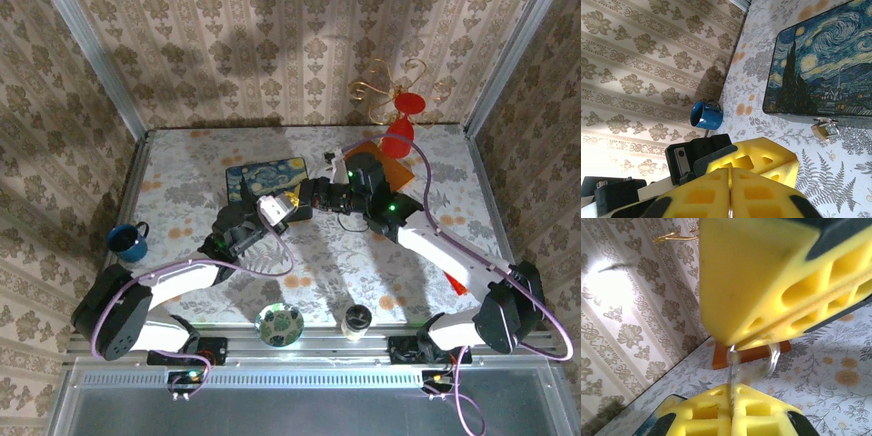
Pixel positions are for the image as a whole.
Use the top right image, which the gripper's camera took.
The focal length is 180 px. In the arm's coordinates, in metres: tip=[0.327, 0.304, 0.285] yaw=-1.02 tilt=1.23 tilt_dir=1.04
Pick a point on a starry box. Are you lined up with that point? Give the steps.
Starry box: at (817, 68)
Spot straight below the gripper: (867, 192)
Gap right in the image ≈ -0.001 m
Gap up in the image ≈ 0.174 m
Image right, in the arm's axes = (cos(yaw), sin(yaw)) = (cos(-1.02), sin(-1.02)) = (0.523, -0.852)
Image up, in the arm's axes = (-sin(yaw), cos(yaw)) = (0.852, 0.523)
Move = gap right · image right + gap up · image up = -0.001 · (0.523, -0.852) + 0.174 · (0.852, 0.523) = (0.148, 0.092) m
Target = tip + move = (0.327, 0.304) + (0.148, 0.092) = (0.475, 0.396) m
Distance to move = √(0.148² + 0.092²) = 0.174 m
Lined up (within 0.02 m)? 0.174 ≥ 0.02, so no
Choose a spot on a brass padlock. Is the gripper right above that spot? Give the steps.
Brass padlock: at (824, 129)
Spot straight below the gripper: (867, 192)
Gap right in the image ≈ -0.045 m
Gap up in the image ≈ 0.104 m
Image right, in the arm's axes = (cos(yaw), sin(yaw)) = (cos(-1.02), sin(-1.02)) = (0.523, -0.852)
Image up, in the arm's axes = (-sin(yaw), cos(yaw)) = (0.852, 0.523)
Move = gap right · image right + gap up · image up = -0.045 · (0.523, -0.852) + 0.104 · (0.852, 0.523) = (0.065, 0.093) m
Target = tip + move = (0.327, 0.304) + (0.065, 0.093) = (0.392, 0.397) m
Distance to move = √(0.065² + 0.093²) = 0.113 m
Lined up (within 0.02 m)? 0.113 ≥ 0.02, so no
